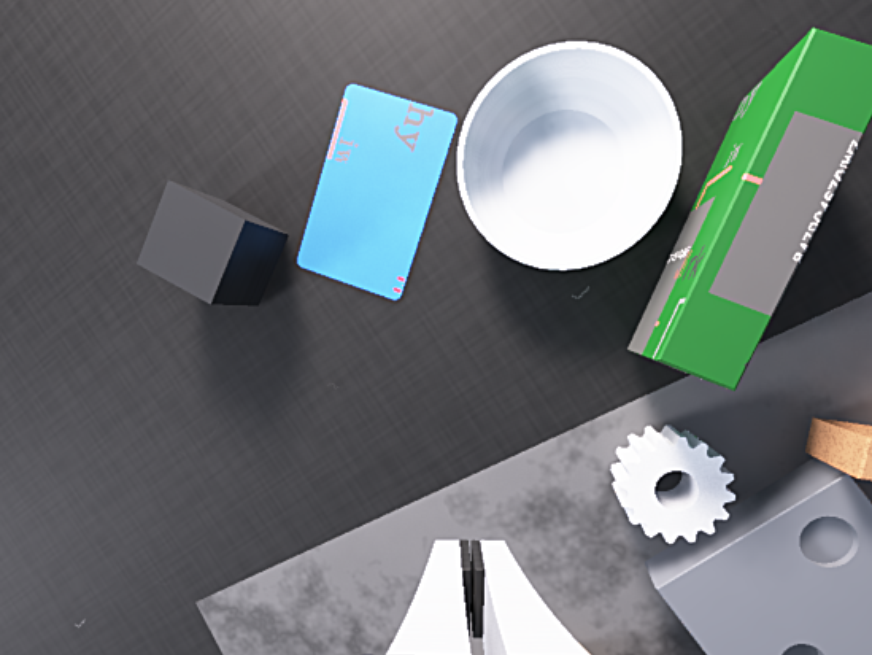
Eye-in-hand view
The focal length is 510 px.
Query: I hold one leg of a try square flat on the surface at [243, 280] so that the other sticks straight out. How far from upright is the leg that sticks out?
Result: 90 deg
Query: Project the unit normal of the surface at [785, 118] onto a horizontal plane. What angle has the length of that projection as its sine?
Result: 1 deg
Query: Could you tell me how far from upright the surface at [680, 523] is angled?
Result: 90 deg
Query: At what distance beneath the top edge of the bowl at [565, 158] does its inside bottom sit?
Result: 2.0 cm
